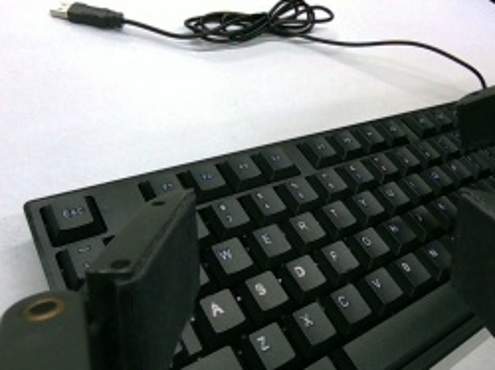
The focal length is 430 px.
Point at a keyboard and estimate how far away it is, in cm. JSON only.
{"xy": [331, 313], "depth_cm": 16.9}
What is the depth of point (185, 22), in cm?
31.0
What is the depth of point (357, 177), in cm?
22.1
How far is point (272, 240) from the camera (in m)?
0.179
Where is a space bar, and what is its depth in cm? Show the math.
Location: (371, 359)
Edge pixels: (390, 317), (415, 357)
Size in pixels = √((415 − 390)² + (357 − 317)²) = 47 px
Actual size ≈ 1.7 cm
Depth = focal length × actual size ÷ size in pixels = 430 × 1.7 ÷ 47 = 15.6 cm
